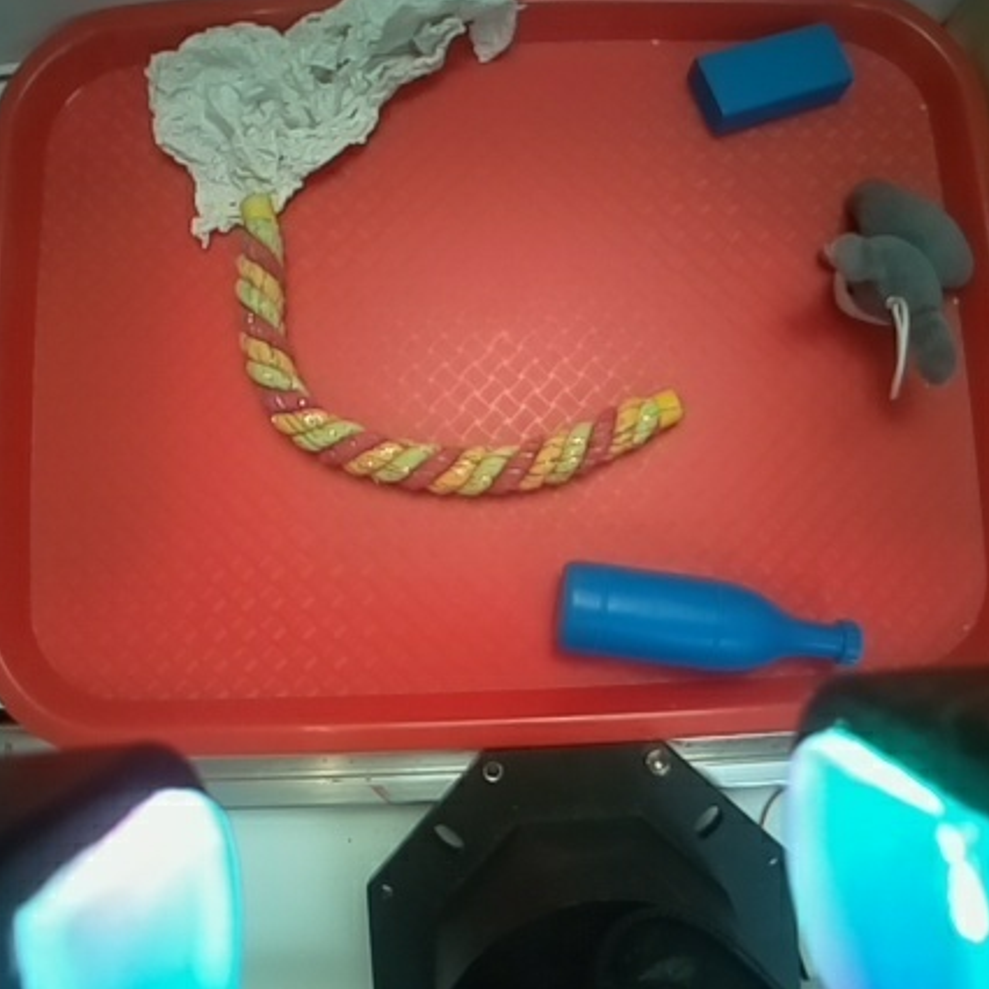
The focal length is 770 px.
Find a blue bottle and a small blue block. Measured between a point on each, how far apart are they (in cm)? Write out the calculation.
Blue bottle: pixel (697, 623), depth ~ 27.0 cm
Small blue block: pixel (767, 75), depth ~ 31.3 cm
Difference across the image ~ 22.7 cm
Depth difference = 31.3 - 27.0 = 4.3 cm
Total distance = sqrt(difference across the image**2 + depth difference**2) = sqrt(22.7**2 + 4.3**2) = 23.1 cm
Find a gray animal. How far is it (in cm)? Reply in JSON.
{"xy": [908, 268], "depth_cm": 29.0}
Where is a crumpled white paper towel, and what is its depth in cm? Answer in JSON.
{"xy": [289, 80], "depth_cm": 30.3}
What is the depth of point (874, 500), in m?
0.305
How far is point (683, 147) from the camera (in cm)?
32.0
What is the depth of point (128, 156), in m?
0.309
